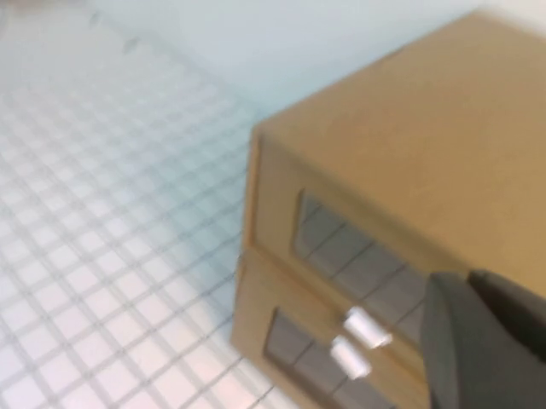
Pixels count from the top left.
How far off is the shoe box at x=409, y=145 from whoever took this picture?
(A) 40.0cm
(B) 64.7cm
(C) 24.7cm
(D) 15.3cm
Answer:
A
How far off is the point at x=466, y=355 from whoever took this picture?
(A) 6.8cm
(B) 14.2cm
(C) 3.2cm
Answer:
A
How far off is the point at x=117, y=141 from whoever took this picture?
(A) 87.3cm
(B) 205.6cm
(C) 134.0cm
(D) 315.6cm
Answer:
A
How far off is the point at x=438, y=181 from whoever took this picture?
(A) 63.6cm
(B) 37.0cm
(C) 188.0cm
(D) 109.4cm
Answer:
B
